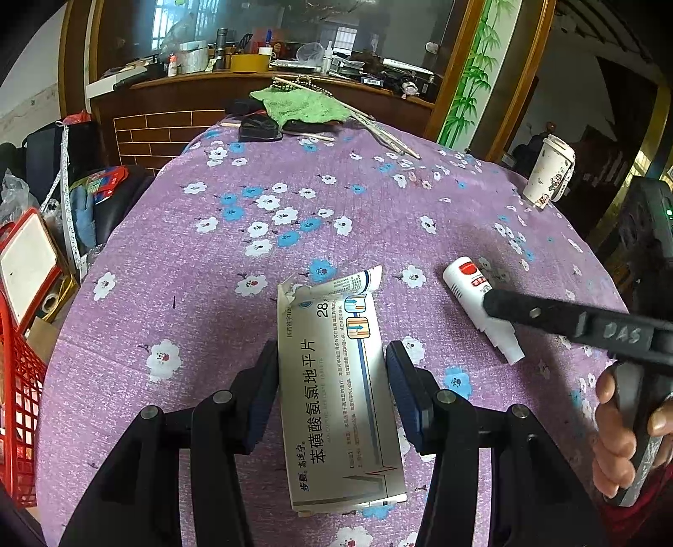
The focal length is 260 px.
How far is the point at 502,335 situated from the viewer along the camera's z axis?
163mm

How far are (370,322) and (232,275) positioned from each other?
0.105 meters

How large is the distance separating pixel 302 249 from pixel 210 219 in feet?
0.289

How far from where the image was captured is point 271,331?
0.153 metres

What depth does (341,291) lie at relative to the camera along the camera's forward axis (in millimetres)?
123

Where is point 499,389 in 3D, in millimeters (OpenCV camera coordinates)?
(123, 82, 154)

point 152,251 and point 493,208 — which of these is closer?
point 152,251

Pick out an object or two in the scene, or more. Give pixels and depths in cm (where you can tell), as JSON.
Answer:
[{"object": "red-framed white board", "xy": [26, 263]}, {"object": "purple flowered cloth", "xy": [379, 219], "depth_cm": 25.1}]

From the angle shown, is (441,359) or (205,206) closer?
(441,359)

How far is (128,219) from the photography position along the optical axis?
18.4cm

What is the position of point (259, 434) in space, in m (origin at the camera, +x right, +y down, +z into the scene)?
(-0.026, 0.054, 0.076)

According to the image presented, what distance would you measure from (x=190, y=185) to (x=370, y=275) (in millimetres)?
223

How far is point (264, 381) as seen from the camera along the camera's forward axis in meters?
0.091

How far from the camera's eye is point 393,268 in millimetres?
212

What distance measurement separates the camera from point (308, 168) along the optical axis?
0.299m

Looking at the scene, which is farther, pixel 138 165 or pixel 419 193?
pixel 138 165

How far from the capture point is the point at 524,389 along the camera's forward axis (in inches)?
6.15

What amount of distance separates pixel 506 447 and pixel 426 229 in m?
0.238
